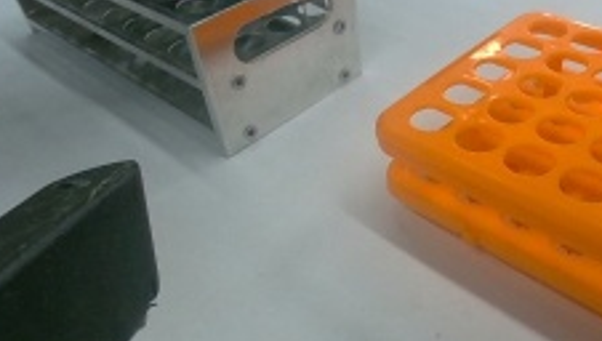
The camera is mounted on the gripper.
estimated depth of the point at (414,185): 24 cm.
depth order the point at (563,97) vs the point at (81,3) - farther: The point at (81,3).
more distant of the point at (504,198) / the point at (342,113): The point at (342,113).
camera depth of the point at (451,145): 21 cm.
